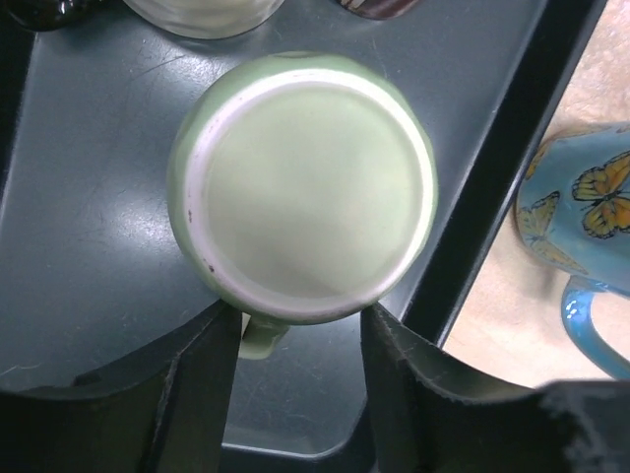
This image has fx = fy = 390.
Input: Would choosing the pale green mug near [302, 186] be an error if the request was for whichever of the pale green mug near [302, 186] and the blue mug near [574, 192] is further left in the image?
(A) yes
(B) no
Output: (B) no
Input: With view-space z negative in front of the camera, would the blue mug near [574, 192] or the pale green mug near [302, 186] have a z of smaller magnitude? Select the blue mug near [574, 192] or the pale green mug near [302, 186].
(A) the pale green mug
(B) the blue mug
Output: (A) the pale green mug
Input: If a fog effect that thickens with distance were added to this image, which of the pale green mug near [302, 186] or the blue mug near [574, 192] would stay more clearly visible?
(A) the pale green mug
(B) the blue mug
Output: (A) the pale green mug
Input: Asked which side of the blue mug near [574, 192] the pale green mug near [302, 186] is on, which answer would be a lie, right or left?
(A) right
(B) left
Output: (A) right
